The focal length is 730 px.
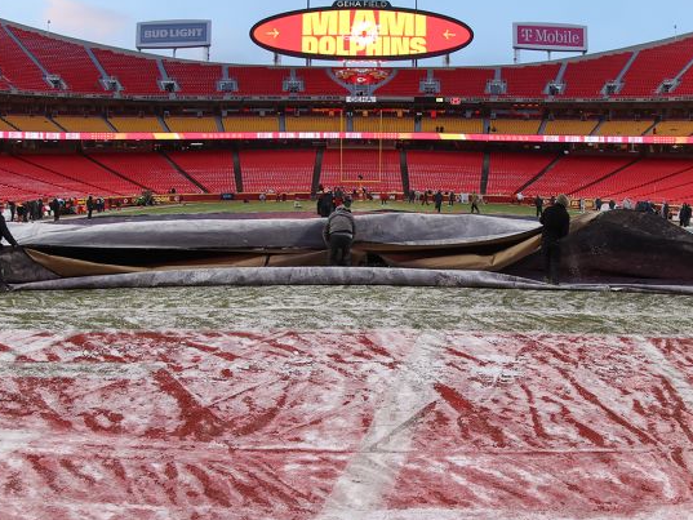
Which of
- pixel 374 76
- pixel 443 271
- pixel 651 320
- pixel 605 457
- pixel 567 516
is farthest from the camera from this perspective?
pixel 374 76

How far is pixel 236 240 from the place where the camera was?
1084cm

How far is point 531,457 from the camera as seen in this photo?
4475mm

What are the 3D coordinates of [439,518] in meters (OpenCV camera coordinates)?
(0.50, 1.37, 3.77)

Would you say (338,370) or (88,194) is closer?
(338,370)

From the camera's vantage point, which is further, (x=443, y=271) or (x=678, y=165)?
(x=678, y=165)

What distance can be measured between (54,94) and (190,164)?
11390 millimetres

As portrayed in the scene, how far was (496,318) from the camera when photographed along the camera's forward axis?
8.02m

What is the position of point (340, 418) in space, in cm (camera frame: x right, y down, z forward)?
(-4, 112, 505)

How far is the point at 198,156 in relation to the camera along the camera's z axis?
60.1 metres

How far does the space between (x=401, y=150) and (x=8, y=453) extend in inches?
2297

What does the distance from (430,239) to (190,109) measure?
184 ft

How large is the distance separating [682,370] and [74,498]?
16.5ft

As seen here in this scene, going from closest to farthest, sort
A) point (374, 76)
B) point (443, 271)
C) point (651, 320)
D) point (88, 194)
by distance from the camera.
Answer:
point (651, 320) → point (443, 271) → point (88, 194) → point (374, 76)

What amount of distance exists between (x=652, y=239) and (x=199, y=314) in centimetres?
649

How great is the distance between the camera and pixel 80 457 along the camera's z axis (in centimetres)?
441

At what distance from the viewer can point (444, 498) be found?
3970 millimetres

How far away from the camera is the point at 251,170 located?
56510mm

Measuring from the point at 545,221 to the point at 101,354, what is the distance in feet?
20.2

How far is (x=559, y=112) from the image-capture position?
61628 mm

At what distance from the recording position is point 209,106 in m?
63.8

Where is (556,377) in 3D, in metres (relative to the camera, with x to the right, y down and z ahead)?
(1.76, 0.98, 5.97)

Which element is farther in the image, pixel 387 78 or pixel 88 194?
pixel 387 78
